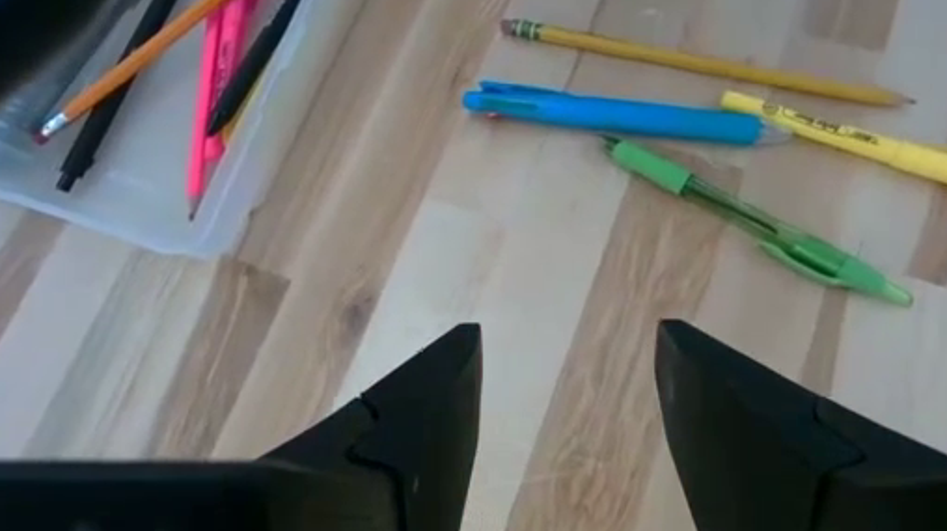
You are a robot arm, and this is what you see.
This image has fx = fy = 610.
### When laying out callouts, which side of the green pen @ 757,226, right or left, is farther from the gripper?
right

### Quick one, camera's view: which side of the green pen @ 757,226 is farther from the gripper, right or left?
right

